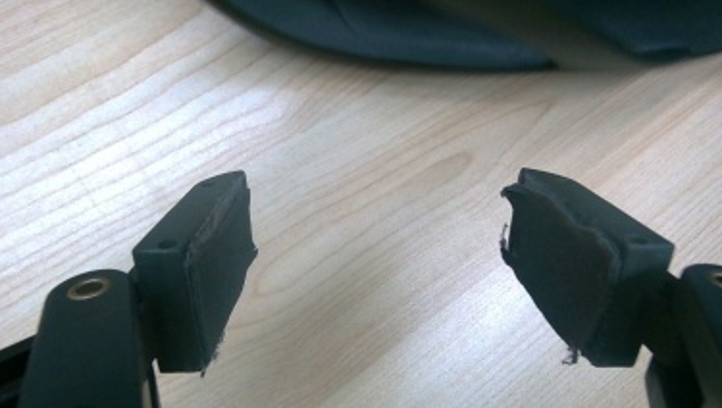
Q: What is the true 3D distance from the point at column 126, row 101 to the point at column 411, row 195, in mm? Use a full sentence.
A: distance from the point at column 126, row 101 to the point at column 411, row 195 is roughly 124 millimeters
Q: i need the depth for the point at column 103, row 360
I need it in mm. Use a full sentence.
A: The point at column 103, row 360 is at a depth of 56 millimeters.
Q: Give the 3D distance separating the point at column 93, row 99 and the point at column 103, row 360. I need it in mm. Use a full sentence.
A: A straight line from the point at column 93, row 99 to the point at column 103, row 360 would be 152 millimeters long.
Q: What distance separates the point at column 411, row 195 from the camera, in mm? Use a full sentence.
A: The estimated depth of the point at column 411, row 195 from the camera is 174 millimeters.
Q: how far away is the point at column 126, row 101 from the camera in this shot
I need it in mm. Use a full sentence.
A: From where the picture was taken, the point at column 126, row 101 is about 172 millimeters away.
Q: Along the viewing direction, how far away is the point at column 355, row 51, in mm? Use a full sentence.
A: The camera sees the point at column 355, row 51 at a depth of 185 millimeters.
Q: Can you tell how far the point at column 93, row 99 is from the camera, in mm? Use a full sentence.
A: Seen from the camera, the point at column 93, row 99 lies at a depth of 170 millimeters.
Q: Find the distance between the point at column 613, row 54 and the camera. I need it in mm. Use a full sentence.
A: In this image, the depth of the point at column 613, row 54 is roughly 193 millimeters.
